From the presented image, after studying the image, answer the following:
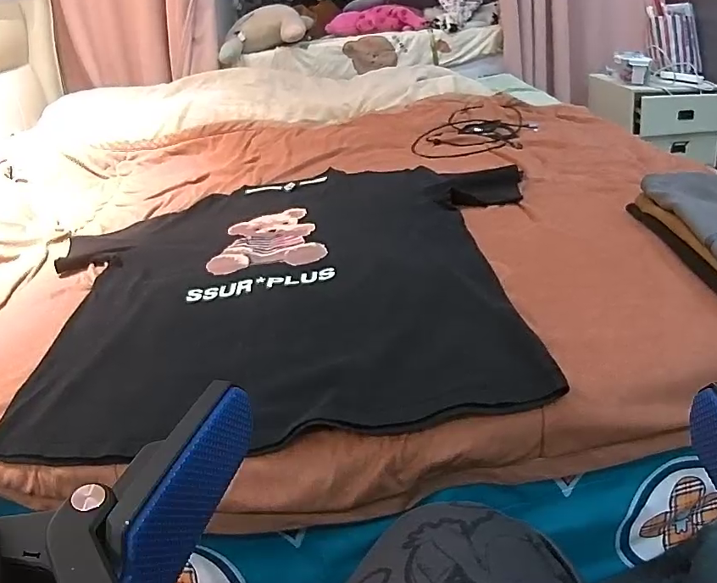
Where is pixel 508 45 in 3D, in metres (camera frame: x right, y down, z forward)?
(0.550, -0.944, 1.860)

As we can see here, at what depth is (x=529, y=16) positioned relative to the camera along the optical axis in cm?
177.6

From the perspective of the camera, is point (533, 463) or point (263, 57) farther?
point (263, 57)

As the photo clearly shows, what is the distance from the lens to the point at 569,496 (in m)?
0.473

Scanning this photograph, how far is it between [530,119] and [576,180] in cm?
43.7

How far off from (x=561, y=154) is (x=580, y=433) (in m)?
0.809

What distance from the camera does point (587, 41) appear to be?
5.908 feet

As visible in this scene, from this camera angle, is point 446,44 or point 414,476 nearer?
point 414,476

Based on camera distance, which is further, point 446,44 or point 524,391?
point 446,44

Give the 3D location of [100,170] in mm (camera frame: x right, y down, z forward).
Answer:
(-761, -319, 1408)

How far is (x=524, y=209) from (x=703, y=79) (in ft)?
4.599

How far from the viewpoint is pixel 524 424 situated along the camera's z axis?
0.424 metres

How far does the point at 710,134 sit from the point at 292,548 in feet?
6.286

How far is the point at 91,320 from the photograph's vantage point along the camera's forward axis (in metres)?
0.663

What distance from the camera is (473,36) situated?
1964mm

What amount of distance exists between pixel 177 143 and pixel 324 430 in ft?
4.185

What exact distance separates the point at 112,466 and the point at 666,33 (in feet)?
7.041

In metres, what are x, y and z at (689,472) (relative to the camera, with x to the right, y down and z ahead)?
(0.334, 0.202, 0.469)

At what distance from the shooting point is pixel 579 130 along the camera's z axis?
1.204 meters

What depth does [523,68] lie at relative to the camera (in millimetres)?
1876

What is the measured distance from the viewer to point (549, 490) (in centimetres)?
46.9
